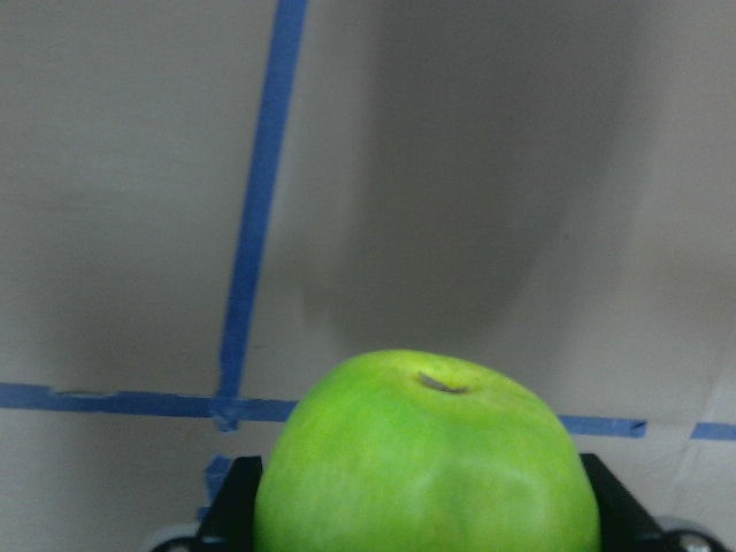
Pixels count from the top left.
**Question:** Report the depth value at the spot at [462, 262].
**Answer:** It's about 22.1cm away.

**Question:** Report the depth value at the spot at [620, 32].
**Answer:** It's about 20.8cm away.

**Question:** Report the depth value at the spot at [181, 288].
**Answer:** It's about 19.8cm away.

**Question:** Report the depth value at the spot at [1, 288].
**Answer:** It's about 18.3cm away.

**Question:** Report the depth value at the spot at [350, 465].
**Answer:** It's about 13.6cm away.

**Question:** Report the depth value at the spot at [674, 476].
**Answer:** It's about 28.6cm away.

